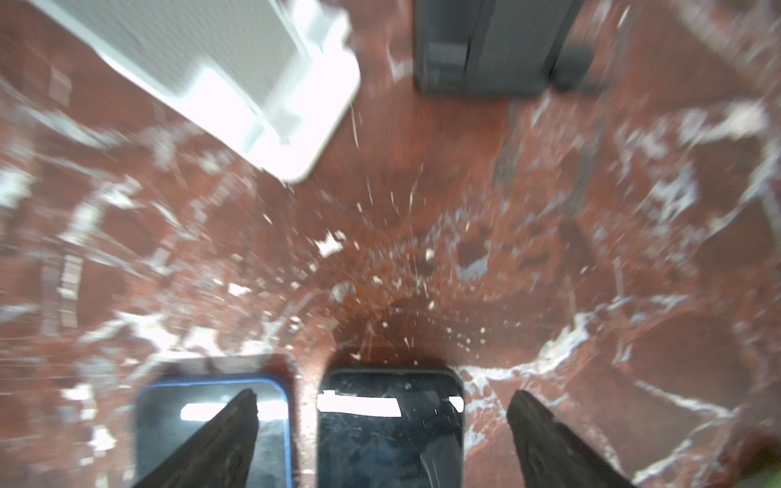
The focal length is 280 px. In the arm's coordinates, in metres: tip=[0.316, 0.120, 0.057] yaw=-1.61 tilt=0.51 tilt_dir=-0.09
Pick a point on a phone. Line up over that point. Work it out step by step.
Phone: at (389, 414)
Going straight down, the gripper lands at: (381, 355)
Offset right in the image ~ 0.004 m
Offset up in the image ~ -0.024 m
Image right, in the arm's axes = (cos(yaw), sin(yaw)) = (cos(-1.61), sin(-1.61)) = (-0.039, -0.999)
Image up, in the arm's axes = (-sin(yaw), cos(yaw)) = (0.999, -0.039)
Move = offset right * image right + offset up * image up = 0.004 * (-0.039, -0.999) + (-0.024) * (0.999, -0.039) = (-0.024, -0.003) m
Goal = tip + move = (0.316, 0.120) + (-0.024, -0.003) = (0.292, 0.117) m
Distance to move = sqrt((-0.024)**2 + (-0.003)**2) = 0.024 m
Lined up before moving (within 0.02 m)? 0.024 >= 0.02, so no
